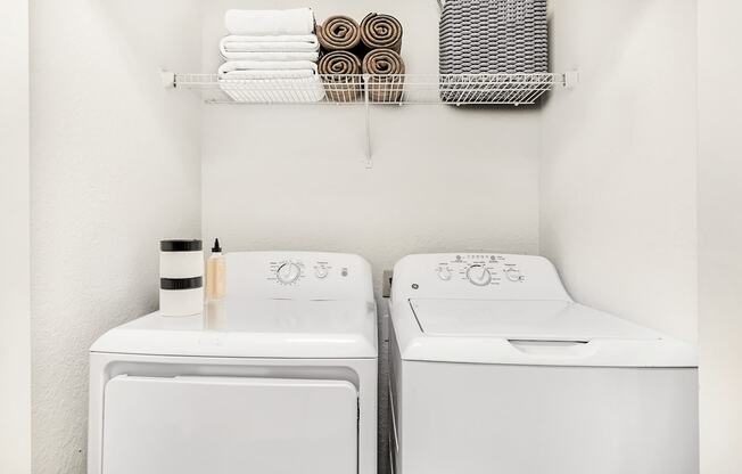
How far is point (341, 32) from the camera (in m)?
1.517
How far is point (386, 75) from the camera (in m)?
1.533
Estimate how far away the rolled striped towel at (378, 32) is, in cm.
154.0
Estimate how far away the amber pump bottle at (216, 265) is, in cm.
139.6
